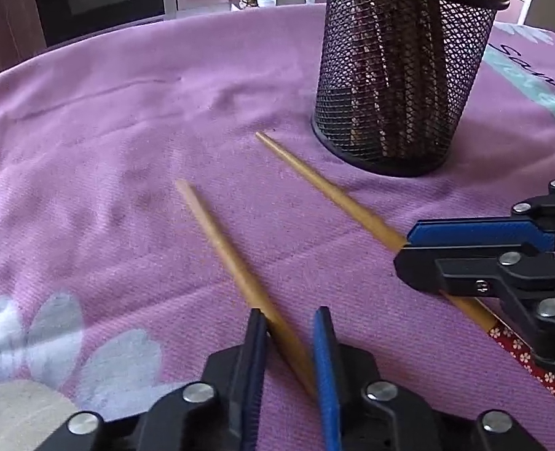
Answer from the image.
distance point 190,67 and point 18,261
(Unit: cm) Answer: ~16.9 centimetres
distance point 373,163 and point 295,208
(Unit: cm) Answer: ~4.7 centimetres
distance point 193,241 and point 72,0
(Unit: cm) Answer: ~225.0 centimetres
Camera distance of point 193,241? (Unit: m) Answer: ~0.152 metres
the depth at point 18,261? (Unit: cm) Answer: ~13.9 centimetres
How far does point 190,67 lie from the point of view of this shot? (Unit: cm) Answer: ~24.0 centimetres
